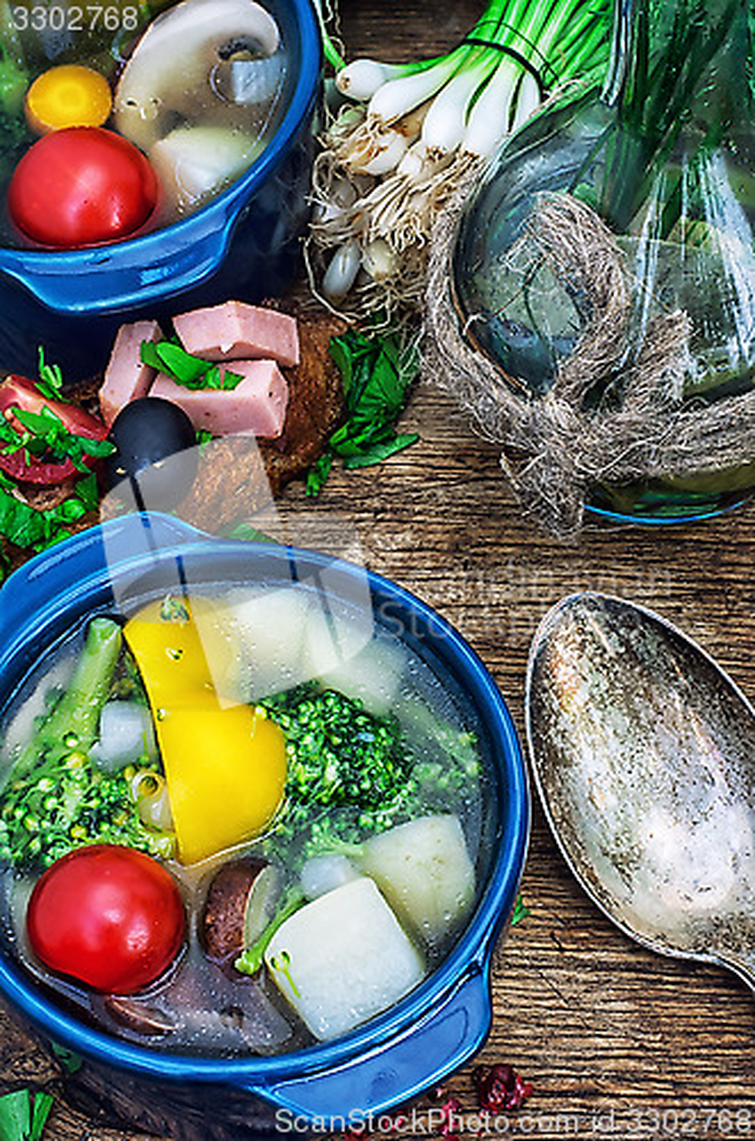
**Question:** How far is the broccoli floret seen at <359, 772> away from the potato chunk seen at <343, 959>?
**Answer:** Going straight from the broccoli floret seen at <359, 772> to the potato chunk seen at <343, 959> covers 37 mm.

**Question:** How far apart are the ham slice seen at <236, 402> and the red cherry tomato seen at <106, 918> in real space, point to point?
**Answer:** The distance from the ham slice seen at <236, 402> to the red cherry tomato seen at <106, 918> is 122 mm.

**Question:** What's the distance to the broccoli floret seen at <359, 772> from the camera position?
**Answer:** Looking through the camera, the broccoli floret seen at <359, 772> is about 371 mm away.

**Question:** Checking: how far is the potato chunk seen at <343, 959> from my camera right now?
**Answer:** Looking through the camera, the potato chunk seen at <343, 959> is about 354 mm away.

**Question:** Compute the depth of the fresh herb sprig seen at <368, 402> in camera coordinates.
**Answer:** Relative to the camera, the fresh herb sprig seen at <368, 402> sits at a depth of 436 mm.

